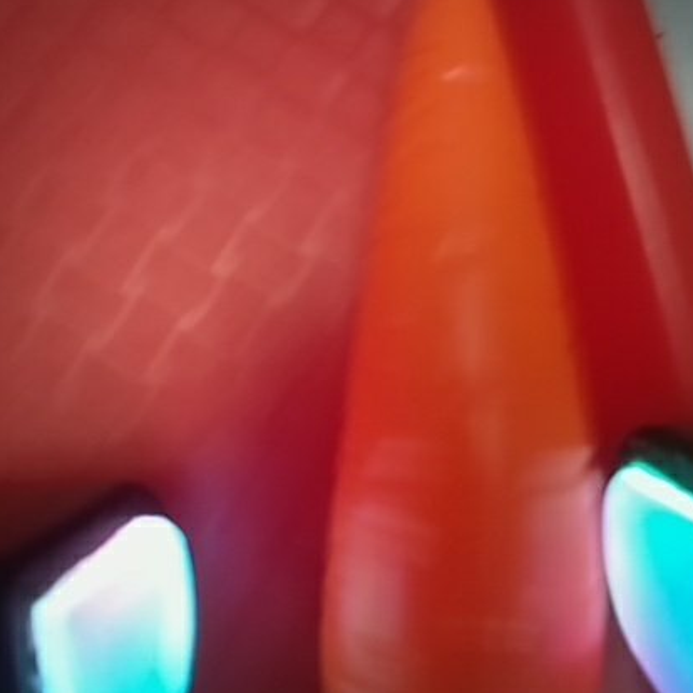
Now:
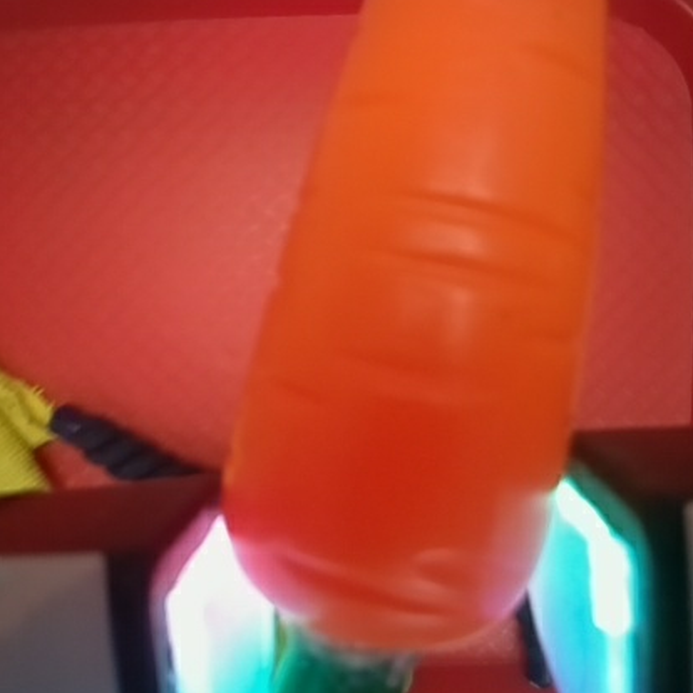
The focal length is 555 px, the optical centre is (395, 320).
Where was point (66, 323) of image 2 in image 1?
out of view
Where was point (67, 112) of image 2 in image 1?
out of view
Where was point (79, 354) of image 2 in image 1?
out of view
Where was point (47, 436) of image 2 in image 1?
out of view
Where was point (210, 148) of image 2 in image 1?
out of view
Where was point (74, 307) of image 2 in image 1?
out of view
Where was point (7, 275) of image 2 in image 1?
out of view
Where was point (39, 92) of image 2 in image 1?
out of view
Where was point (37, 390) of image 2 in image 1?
out of view
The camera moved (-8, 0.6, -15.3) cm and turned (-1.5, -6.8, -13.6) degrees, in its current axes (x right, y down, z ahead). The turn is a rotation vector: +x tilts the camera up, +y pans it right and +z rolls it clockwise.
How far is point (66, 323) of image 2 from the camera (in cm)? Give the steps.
Same point in image 1: out of view, so can't triangulate
Depth by eye ≈ 20.2 cm
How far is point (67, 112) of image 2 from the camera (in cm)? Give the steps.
Same point in image 1: out of view, so can't triangulate
Depth by eye ≈ 19.9 cm
